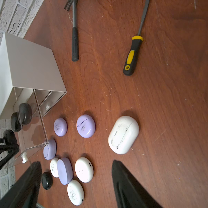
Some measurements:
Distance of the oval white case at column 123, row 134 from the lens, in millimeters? 207 mm.
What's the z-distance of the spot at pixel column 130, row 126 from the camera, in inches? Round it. 8 in.
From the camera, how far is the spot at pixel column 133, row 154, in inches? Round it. 9 in.
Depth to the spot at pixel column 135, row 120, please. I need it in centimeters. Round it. 21 cm.
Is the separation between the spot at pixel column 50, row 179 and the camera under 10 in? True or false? False.
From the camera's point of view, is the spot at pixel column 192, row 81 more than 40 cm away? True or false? False.
